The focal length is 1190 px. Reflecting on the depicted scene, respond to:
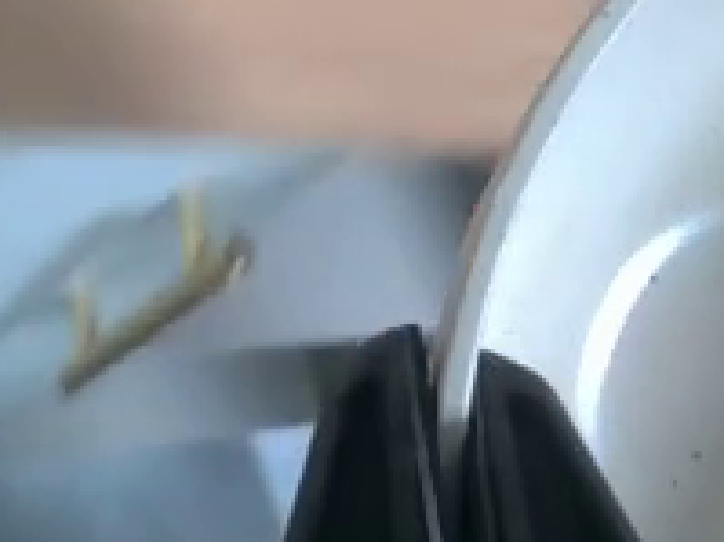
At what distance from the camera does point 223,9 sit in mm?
260

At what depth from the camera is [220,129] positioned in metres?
0.249

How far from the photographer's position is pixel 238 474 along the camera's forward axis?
1.075 m

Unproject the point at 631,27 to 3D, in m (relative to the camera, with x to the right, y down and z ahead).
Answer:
(0.027, -0.024, 0.122)

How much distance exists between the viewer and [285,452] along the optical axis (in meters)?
1.107

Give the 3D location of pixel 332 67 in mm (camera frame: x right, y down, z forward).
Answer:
(-7, -45, 273)

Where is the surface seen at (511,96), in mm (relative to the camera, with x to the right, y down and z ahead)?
(37, -43, 307)

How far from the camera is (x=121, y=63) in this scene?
23.9 cm

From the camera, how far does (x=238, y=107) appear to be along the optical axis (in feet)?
0.828

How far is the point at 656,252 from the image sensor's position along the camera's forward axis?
15.8cm

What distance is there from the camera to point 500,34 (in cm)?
31.4

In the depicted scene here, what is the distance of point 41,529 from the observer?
96.2cm
